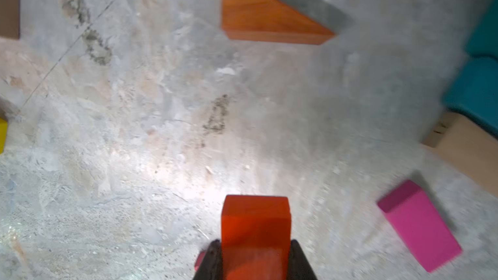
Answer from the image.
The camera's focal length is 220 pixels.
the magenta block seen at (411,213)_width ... 3.0 centimetres.
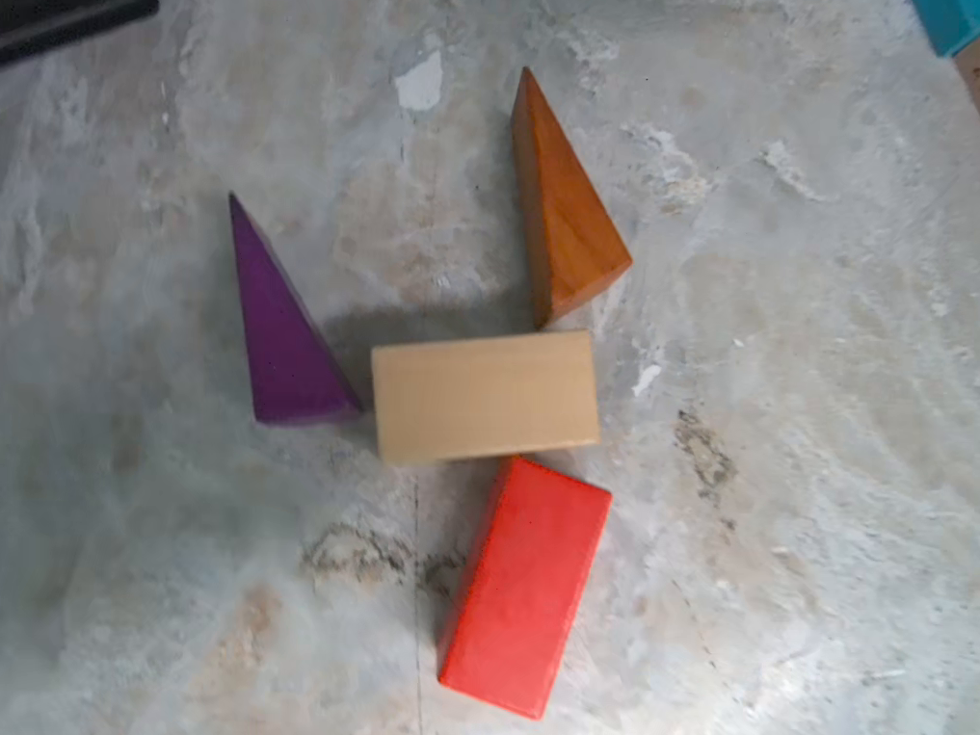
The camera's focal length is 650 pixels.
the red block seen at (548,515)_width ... 3.1 centimetres.
